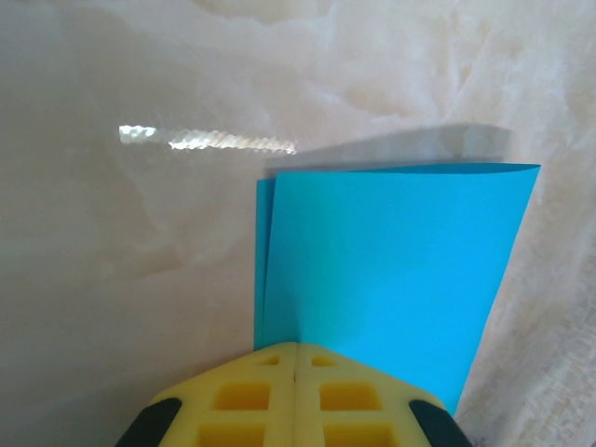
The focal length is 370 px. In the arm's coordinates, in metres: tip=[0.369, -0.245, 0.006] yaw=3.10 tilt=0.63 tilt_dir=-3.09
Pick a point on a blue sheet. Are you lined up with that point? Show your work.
Blue sheet: at (382, 264)
Spot straight below the gripper: (295, 360)
Gap right in the picture ≈ 0.023 m
Gap up in the picture ≈ 0.023 m
Picture right, in the arm's axes = (cos(yaw), sin(yaw)) = (cos(3.10), sin(3.10)) = (-0.999, 0.042)
Picture up, in the arm's axes = (-sin(yaw), cos(yaw)) = (-0.042, -0.999)
Move = gap right × picture right + gap up × picture up = 0.023 × (-0.999, 0.042) + 0.023 × (-0.042, -0.999) = (-0.024, -0.022) m
New position = tip + move = (0.369, -0.245) + (-0.024, -0.022) = (0.345, -0.267) m
Length of the move = √((-0.024)² + (-0.022)²) = 0.033 m
Lined up (within 0.02 m)? 0.033 ≥ 0.02, so no
